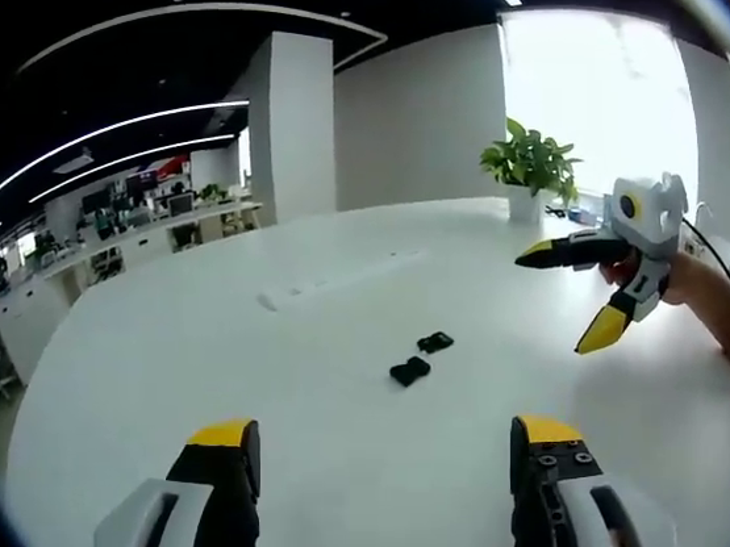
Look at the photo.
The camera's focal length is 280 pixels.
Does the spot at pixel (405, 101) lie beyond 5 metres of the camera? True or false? False
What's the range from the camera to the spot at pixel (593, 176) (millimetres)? About 1492 millimetres
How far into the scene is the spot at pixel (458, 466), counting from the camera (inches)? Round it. About 5 inches
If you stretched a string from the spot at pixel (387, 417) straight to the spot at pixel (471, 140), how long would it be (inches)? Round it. About 96 inches
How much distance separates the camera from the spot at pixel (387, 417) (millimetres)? About 172 millimetres
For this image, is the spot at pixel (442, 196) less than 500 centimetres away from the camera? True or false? True
